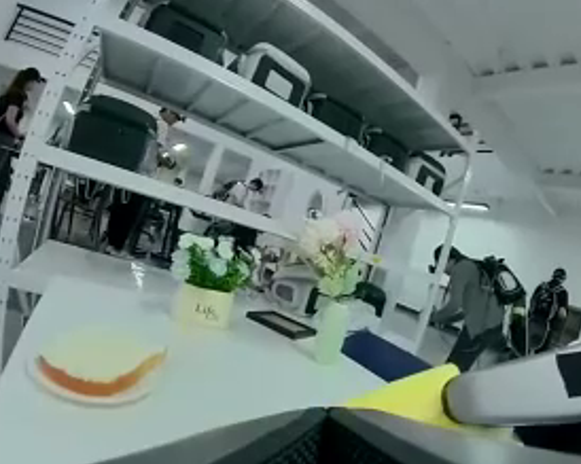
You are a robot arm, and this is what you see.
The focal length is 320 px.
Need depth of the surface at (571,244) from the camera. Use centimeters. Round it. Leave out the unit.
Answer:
375
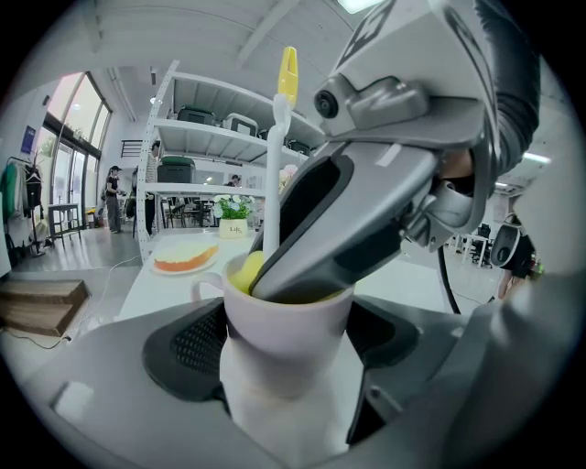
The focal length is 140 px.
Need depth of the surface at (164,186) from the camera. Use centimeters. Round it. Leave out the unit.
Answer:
63
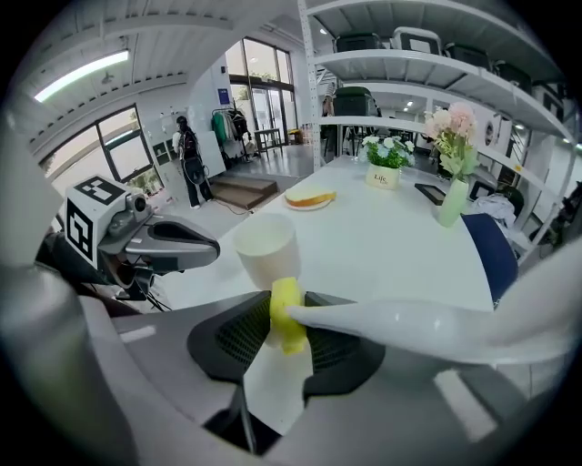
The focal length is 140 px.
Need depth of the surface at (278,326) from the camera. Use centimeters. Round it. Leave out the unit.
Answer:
9
